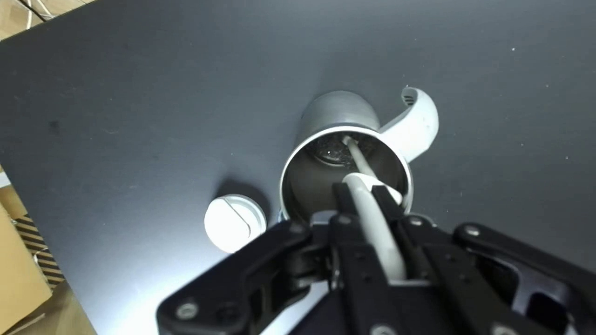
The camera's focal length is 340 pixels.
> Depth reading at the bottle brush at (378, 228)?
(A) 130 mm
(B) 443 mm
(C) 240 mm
A
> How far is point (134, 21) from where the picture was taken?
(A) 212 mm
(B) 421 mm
B
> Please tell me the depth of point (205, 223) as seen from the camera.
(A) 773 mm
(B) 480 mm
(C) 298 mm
B
